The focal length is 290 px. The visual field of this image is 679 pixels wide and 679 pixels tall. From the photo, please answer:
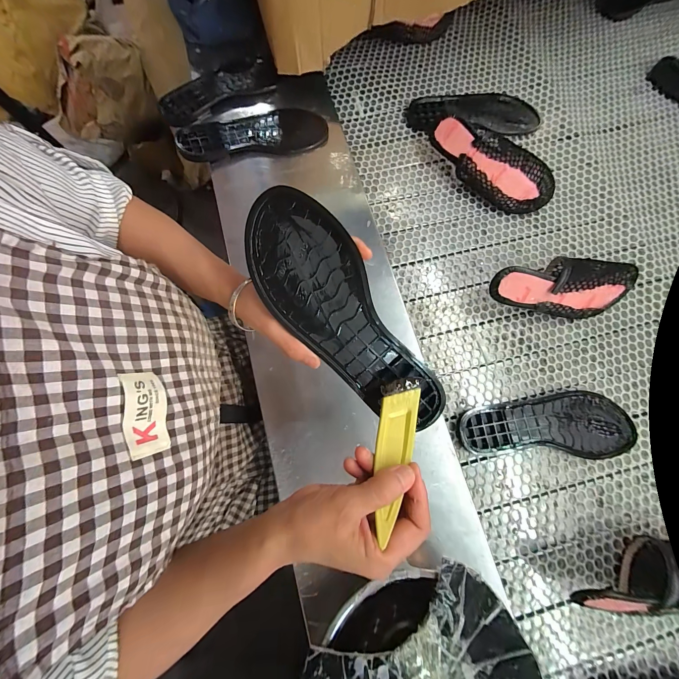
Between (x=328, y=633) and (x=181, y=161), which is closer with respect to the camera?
(x=328, y=633)

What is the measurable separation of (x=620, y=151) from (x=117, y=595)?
95.5 cm

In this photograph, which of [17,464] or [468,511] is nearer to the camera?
[17,464]

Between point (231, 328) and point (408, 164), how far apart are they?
17.73 inches

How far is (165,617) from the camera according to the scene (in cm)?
23.4

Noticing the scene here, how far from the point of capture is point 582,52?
2.095 feet

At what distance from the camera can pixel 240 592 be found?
23.6 centimetres

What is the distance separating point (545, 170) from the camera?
490 mm

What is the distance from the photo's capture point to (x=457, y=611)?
30.3 cm

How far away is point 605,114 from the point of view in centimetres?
59.7

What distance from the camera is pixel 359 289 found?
268mm

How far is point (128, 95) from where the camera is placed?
44.03 inches

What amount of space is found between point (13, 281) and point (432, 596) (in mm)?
440

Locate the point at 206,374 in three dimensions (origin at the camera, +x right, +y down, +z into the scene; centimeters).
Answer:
(-13.8, 3.7, 30.5)

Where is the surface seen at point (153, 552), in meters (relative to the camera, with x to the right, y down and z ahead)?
(-0.132, 0.151, 0.209)

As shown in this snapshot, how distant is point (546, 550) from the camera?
404 mm

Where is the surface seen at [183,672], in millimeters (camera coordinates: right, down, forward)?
(-550, 1175, 1038)

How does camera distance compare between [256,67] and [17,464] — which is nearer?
[17,464]

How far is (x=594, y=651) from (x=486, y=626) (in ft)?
0.72

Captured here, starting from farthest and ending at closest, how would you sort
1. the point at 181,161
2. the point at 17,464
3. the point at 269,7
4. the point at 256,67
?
the point at 181,161 > the point at 256,67 > the point at 269,7 > the point at 17,464

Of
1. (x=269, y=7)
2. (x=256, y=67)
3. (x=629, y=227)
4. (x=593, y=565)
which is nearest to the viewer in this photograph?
(x=593, y=565)

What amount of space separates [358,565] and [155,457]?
16.8 centimetres

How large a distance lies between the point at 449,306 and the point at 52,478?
0.49 meters
